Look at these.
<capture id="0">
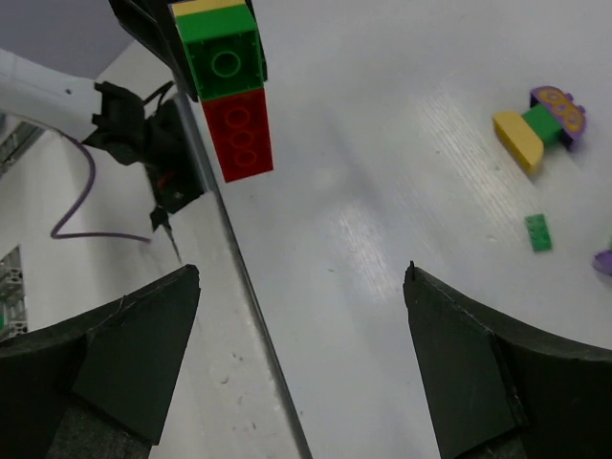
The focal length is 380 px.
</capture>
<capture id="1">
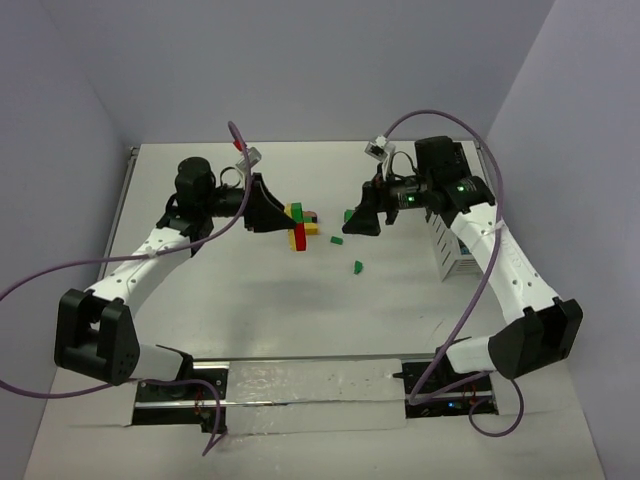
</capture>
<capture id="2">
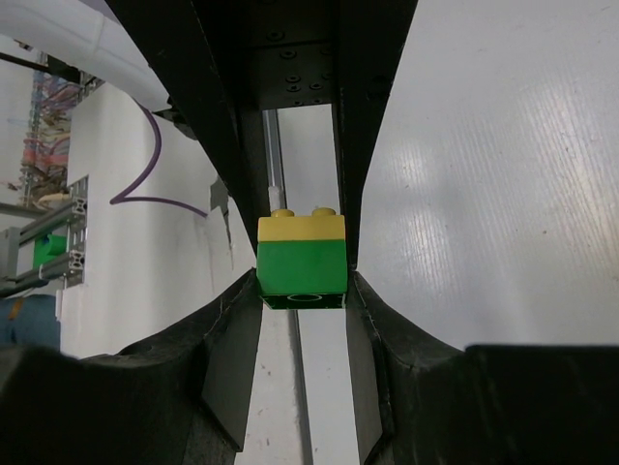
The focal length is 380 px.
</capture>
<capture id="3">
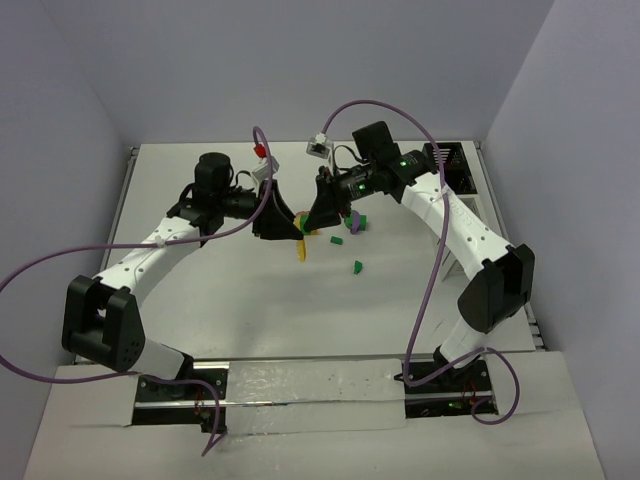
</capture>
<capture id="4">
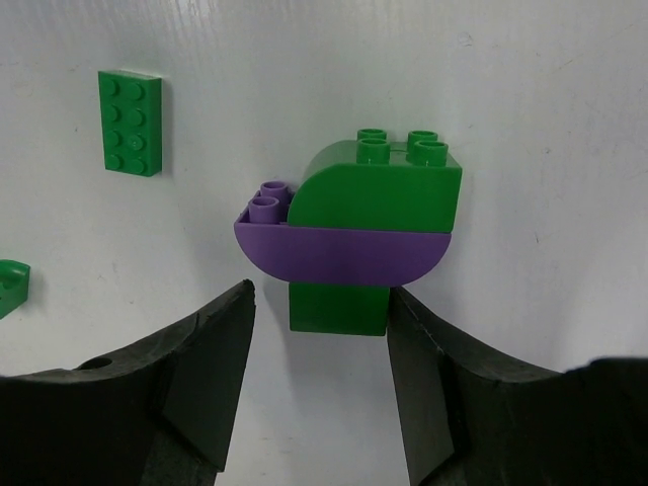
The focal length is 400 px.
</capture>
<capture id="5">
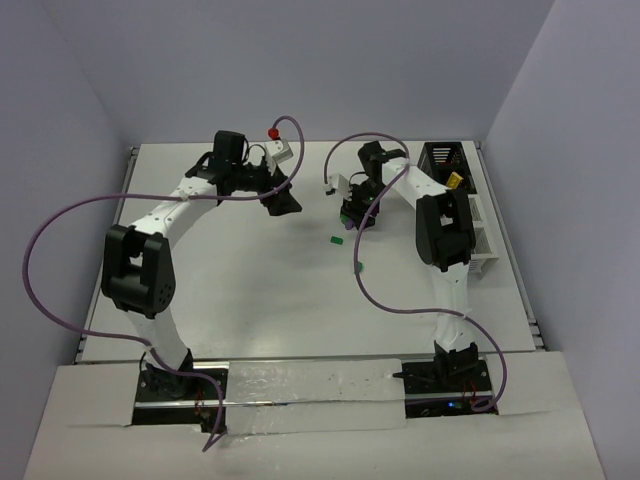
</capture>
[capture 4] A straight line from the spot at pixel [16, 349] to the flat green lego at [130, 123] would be 13.5 cm long.
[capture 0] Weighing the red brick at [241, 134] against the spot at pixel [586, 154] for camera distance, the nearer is the red brick at [241, 134].
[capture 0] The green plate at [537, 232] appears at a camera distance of 34.5 cm.
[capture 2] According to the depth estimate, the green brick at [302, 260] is 13.3 cm from the camera.
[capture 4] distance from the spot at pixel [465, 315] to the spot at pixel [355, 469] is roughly 10.9 cm
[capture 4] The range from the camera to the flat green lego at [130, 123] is 12.5 cm.
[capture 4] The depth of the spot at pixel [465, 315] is 16.1 cm.
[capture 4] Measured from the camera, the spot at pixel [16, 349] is 18.4 cm away.
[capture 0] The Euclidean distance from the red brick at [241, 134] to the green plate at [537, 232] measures 29.0 cm.
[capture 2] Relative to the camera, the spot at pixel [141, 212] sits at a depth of 70.2 cm.
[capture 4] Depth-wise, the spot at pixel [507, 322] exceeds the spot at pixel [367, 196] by 5.1 cm.
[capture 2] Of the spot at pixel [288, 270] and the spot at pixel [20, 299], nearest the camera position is the spot at pixel [288, 270].
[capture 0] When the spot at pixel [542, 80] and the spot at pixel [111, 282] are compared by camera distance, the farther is the spot at pixel [111, 282].
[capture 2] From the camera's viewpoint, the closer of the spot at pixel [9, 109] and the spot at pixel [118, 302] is the spot at pixel [118, 302].
